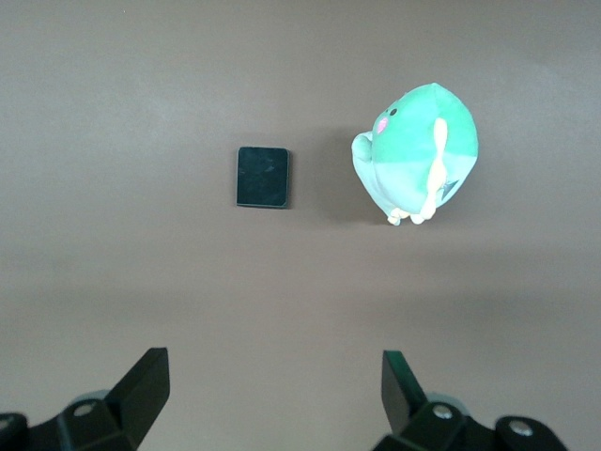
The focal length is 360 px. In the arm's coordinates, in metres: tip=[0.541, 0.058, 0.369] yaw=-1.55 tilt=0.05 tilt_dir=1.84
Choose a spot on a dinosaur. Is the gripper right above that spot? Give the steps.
Dinosaur: at (418, 155)
Going straight down, the gripper lands at: (305, 235)
Offset right in the picture ≈ 0.113 m
Offset up in the picture ≈ 0.102 m
Picture right, in the arm's axes = (cos(yaw), sin(yaw)) = (cos(-1.55), sin(-1.55)) = (0.021, -1.000)
Picture up, in the arm's axes = (-sin(yaw), cos(yaw)) = (1.000, 0.021)
Move = offset right × picture right + offset up × picture up = 0.113 × (0.021, -1.000) + 0.102 × (1.000, 0.021) = (0.104, -0.111) m
Target = tip + move = (0.541, 0.058) + (0.104, -0.111) = (0.645, -0.053) m
Distance to move = √(0.104² + (-0.111)²) = 0.152 m
Lined up (within 0.02 m)? 0.152 ≥ 0.02, so no
